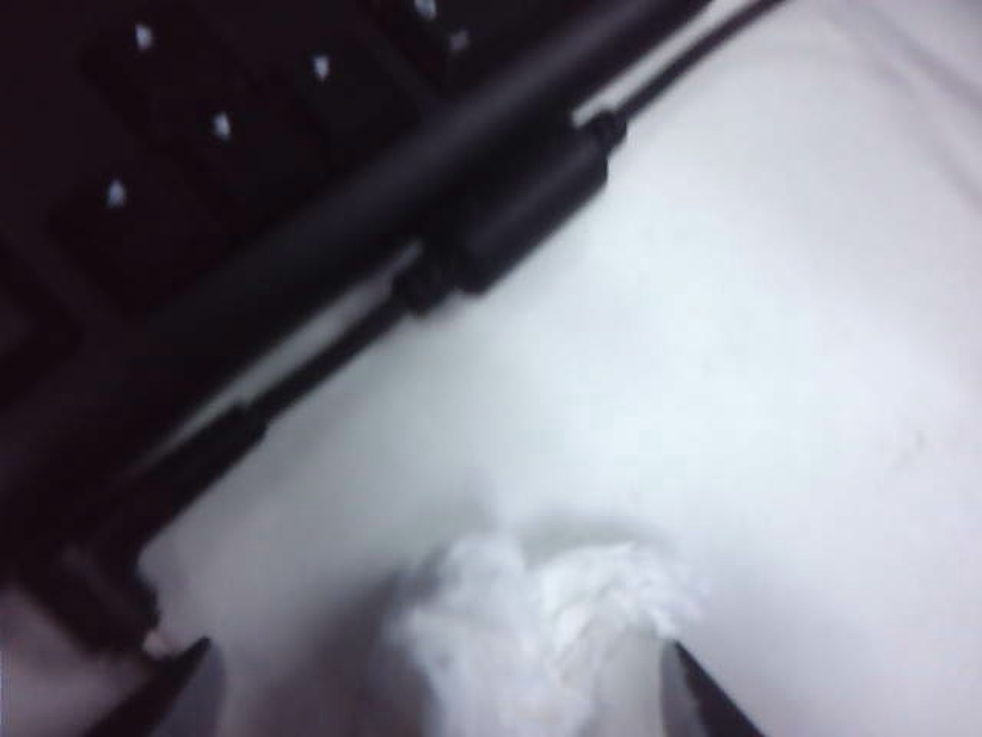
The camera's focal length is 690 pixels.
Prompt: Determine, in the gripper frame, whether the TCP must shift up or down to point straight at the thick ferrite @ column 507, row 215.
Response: Shift up.

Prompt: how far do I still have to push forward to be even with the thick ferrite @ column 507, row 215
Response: Approximately 1.8 inches.

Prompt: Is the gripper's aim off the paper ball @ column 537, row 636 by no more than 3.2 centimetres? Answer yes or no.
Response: yes

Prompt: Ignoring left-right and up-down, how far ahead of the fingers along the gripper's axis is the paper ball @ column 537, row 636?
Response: That'd be 0.3 inches.

